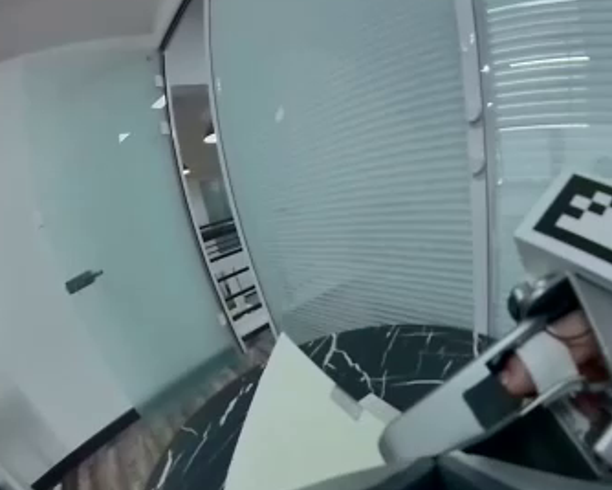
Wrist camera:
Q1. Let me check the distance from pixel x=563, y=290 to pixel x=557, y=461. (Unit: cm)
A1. 9.5 centimetres

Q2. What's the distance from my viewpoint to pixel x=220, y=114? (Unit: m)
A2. 1.239 metres

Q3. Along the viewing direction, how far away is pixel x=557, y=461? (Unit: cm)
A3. 6.9 centimetres

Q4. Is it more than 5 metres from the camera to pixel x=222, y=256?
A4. No

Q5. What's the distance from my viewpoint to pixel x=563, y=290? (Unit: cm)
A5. 7.9 centimetres

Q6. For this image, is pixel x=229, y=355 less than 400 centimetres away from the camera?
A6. Yes

